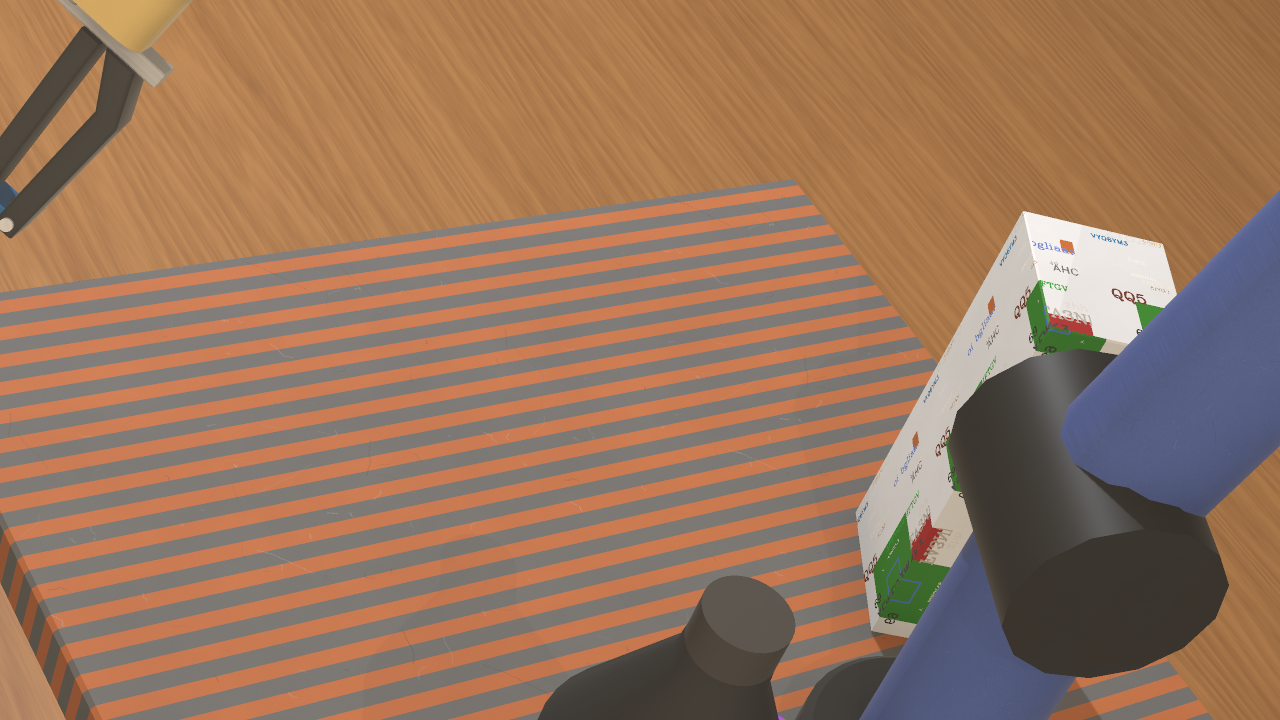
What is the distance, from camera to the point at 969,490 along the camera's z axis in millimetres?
1045

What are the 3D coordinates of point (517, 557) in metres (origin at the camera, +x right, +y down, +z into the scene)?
(-0.057, 0.091, 1.201)

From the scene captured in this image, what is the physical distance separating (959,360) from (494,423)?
229 millimetres

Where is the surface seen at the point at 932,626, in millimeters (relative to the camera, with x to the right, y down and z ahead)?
(122, 111, 1080)

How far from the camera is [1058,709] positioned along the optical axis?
1.243 meters

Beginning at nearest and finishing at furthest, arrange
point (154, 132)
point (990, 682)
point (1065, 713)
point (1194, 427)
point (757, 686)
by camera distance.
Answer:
point (757, 686) → point (1194, 427) → point (990, 682) → point (1065, 713) → point (154, 132)

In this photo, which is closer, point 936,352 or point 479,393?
point 479,393

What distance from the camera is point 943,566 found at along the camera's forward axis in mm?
1210

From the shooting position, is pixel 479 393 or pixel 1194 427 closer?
pixel 1194 427

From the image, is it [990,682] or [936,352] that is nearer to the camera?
[990,682]

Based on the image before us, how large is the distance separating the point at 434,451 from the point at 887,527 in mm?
220

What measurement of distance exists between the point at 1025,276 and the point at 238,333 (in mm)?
378

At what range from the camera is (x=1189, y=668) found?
2.395 metres

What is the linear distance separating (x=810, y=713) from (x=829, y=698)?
0.014 meters

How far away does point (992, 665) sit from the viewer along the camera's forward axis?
1058 mm

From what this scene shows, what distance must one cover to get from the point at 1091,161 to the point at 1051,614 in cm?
200.3

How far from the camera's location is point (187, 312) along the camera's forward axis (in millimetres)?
1247

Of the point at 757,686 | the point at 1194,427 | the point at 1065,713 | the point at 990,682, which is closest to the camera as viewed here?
the point at 757,686

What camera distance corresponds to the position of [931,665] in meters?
1.081

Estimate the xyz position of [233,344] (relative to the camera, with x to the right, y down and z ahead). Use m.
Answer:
(-0.195, -0.007, 1.241)

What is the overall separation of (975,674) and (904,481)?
18.8 centimetres

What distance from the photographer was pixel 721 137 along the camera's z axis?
9.038ft

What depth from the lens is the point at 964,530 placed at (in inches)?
46.97
